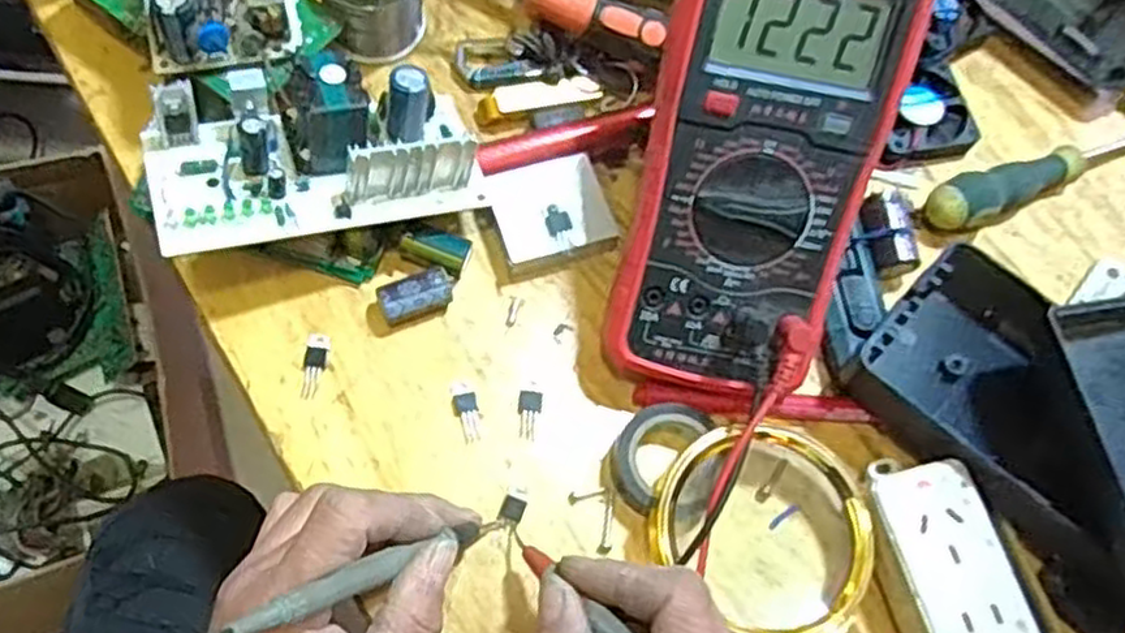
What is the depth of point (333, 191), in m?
0.373
